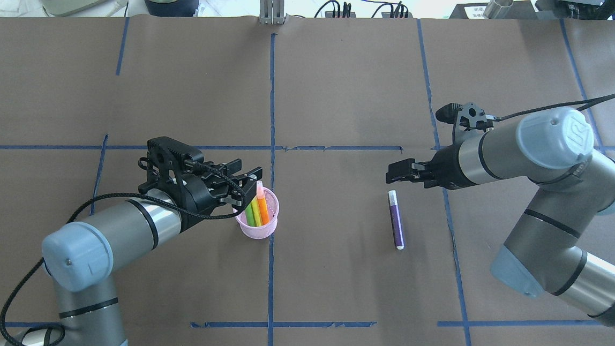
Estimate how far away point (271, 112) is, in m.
0.934
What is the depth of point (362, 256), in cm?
80.7
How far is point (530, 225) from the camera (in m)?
0.528
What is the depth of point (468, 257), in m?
0.808
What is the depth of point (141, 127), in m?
0.915
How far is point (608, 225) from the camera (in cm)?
83.7
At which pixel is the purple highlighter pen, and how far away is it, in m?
(395, 213), 0.833 m
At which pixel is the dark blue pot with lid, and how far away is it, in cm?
(156, 7), 110.9 cm
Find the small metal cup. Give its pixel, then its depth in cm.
(495, 9), 107.6 cm
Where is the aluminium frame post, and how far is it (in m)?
(271, 12), 0.995 m
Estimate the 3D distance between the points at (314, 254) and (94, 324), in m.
0.449
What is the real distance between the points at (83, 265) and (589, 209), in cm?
63.4
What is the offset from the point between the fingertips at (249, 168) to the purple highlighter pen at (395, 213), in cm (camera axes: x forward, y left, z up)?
17.3, -30.8, -9.0
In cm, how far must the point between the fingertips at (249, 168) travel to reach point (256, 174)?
3.6
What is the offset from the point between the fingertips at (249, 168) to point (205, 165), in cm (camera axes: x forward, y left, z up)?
-2.6, 7.2, 0.3
